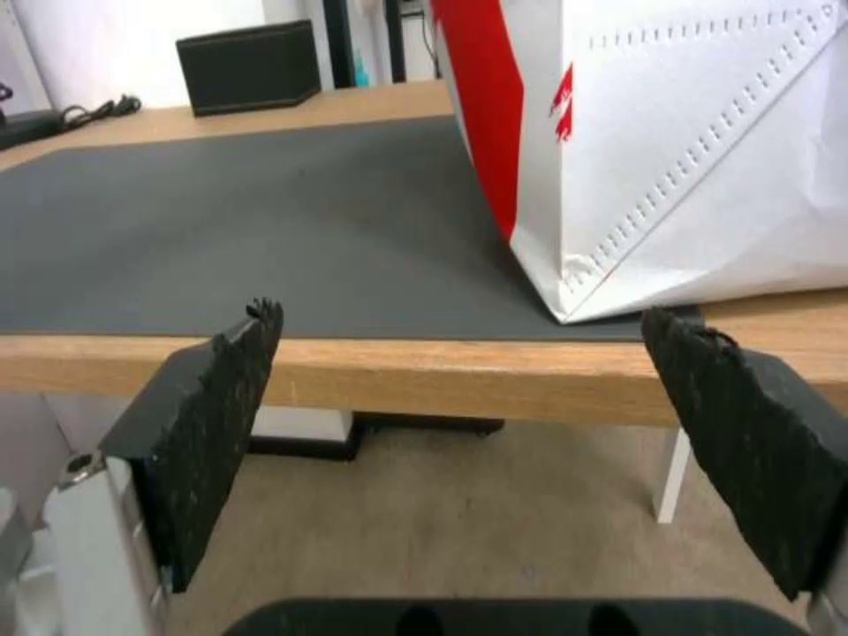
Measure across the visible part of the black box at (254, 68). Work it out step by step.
Actual size ≈ 22.6 cm
Edges: (185, 79), (317, 60)
Size in the image = √((317 - 185)² + (79 - 60)²) = 133 px
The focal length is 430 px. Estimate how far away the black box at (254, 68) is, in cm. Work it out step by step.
Depth = focal length × actual size / size in the image = 430 × 22.6 / 133 = 73.1 cm
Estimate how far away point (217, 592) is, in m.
0.998
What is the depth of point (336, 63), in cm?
94.8
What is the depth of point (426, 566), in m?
0.994
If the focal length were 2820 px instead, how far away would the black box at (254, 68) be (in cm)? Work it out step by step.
Depth = focal length × actual size / size in the image = 2820 × 22.6 / 133 = 479.2 cm
